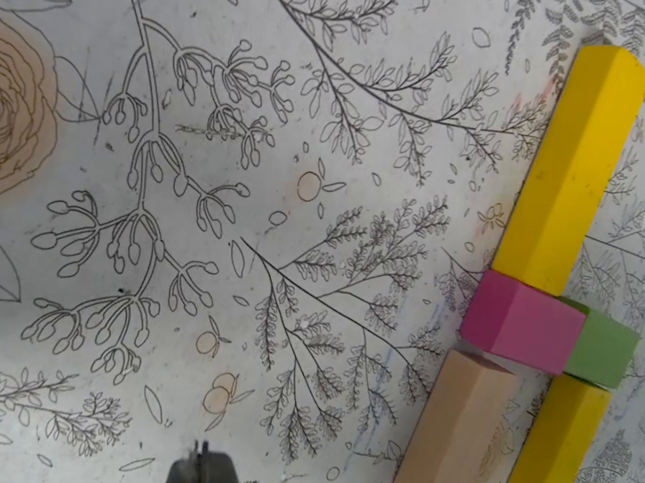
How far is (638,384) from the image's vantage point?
0.38 m

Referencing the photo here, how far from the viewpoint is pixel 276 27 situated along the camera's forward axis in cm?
13.1

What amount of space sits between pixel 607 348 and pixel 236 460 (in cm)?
20.2

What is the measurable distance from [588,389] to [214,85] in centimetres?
25.0

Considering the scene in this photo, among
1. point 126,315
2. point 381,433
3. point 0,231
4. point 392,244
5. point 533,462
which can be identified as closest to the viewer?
point 0,231

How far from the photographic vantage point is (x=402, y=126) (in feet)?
0.57

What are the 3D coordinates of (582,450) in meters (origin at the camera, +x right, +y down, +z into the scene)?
(0.129, 0.101, 0.311)

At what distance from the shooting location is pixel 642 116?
27.6 cm

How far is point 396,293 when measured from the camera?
19.8cm

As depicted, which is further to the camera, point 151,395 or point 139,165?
point 151,395

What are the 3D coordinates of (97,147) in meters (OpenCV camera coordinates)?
(-0.054, -0.021, 0.107)

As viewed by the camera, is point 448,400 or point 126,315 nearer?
point 126,315

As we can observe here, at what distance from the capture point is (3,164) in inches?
3.71

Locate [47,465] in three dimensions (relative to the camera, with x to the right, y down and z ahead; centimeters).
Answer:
(-7.4, 5.8, 12.2)

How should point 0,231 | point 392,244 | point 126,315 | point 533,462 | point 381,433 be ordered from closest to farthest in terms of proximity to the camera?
1. point 0,231
2. point 126,315
3. point 392,244
4. point 381,433
5. point 533,462

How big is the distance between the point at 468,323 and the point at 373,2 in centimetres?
13.5

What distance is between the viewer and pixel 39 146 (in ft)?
0.32

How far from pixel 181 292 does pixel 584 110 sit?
0.565 feet

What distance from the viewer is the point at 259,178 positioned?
0.14 meters

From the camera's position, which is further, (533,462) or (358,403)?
(533,462)

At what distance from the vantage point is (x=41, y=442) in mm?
119

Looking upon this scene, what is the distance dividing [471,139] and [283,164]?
84 millimetres

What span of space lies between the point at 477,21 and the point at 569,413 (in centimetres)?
19.8
